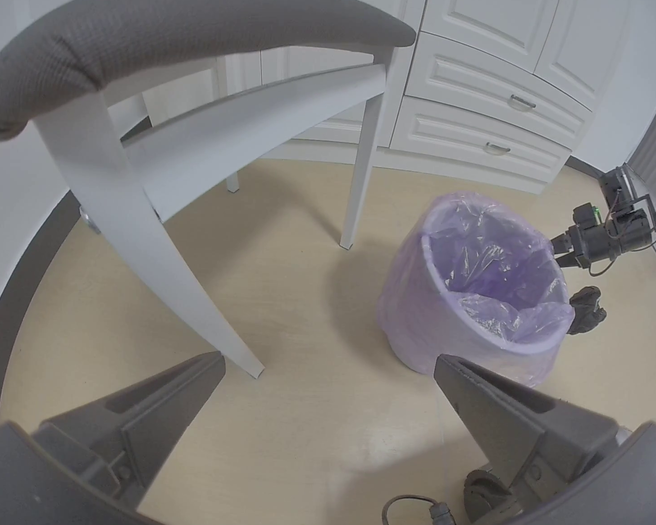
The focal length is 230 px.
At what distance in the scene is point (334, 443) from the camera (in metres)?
0.321

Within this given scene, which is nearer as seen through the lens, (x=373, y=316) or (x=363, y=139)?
(x=363, y=139)

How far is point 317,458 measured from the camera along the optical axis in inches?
12.01

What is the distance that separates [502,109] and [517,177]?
344 millimetres

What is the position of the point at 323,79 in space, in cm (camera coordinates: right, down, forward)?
(-0.3, -13.9, 14.7)

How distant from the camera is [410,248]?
0.272 m

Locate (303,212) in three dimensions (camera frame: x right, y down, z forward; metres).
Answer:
(-0.065, -0.130, 0.603)

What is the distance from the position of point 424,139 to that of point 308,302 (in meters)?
0.626

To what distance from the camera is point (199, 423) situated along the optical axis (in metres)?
0.311

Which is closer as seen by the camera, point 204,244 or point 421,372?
point 421,372

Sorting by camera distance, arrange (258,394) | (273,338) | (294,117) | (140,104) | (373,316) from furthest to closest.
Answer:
(140,104) > (373,316) > (273,338) > (258,394) > (294,117)

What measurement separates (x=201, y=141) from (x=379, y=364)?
42.0 cm

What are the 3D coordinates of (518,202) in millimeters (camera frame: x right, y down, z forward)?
(774, -230, 761)

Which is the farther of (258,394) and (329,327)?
(329,327)

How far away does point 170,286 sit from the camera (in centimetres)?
12.0

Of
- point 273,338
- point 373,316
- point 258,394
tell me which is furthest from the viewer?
point 373,316

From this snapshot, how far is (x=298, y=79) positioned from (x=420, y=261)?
20.9 cm

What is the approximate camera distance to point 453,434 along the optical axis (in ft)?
1.083

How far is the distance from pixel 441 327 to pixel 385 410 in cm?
22.8

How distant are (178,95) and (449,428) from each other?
3.436 ft

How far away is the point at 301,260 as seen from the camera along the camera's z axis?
0.513 meters

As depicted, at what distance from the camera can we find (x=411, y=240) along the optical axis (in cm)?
27.8

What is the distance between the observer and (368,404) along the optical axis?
36.1cm
